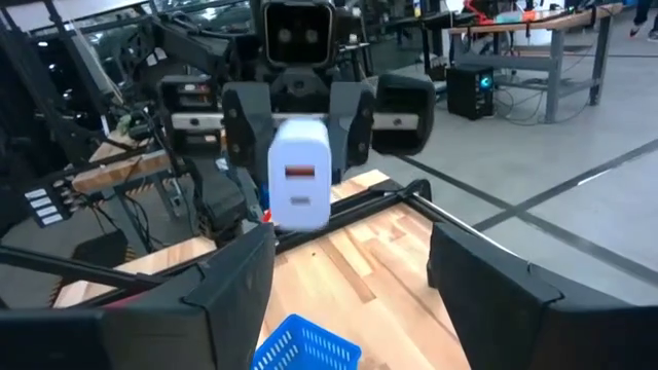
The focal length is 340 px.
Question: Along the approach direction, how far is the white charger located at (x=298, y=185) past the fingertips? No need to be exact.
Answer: 4 cm.

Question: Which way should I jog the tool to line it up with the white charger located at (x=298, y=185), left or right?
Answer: Left.

